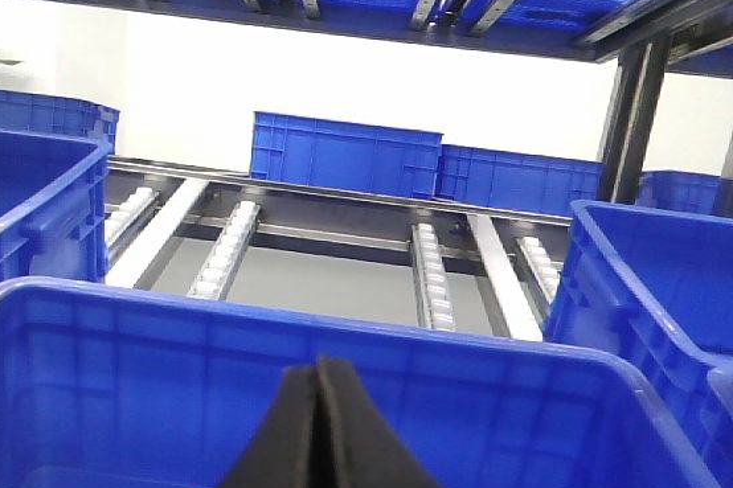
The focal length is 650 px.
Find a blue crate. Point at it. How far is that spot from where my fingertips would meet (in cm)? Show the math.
Where the fingertips would meet: pixel (318, 412), depth ≈ 11.7 cm
Blue crate: pixel (311, 151), depth ≈ 128.9 cm
Forward = object depth - fingertip depth = 128.9 - 11.7 = 117.2 cm
Right of the fingertips ≈ -0.8 cm
Down from the fingertips ≈ -20.0 cm
Distance = √(forward² + right² + down²) = √(117.2² + (-0.8)² + (-20.0)²) = 118.9 cm
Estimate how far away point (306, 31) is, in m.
1.65
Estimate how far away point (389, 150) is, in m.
1.28
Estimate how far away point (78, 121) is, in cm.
166.3
